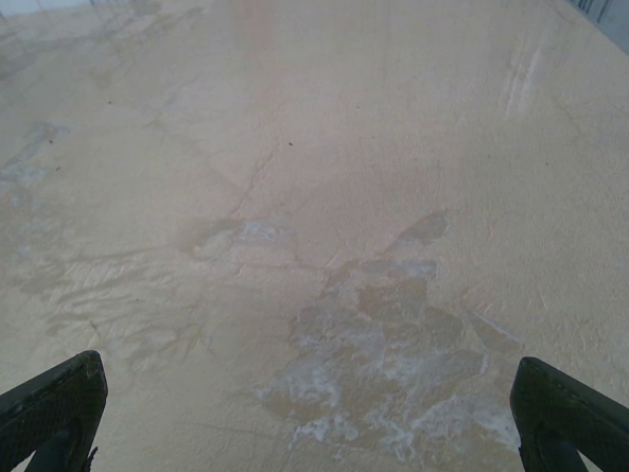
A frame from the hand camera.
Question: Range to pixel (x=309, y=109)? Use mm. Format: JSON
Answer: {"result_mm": 257}

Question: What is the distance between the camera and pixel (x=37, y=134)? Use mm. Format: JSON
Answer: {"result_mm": 264}

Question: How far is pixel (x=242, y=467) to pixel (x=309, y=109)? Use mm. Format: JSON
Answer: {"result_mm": 196}

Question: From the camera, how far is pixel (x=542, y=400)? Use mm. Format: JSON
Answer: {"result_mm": 84}

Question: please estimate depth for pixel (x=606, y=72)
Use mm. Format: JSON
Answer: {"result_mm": 257}

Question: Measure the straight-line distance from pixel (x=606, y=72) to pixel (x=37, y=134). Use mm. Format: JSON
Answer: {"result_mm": 359}

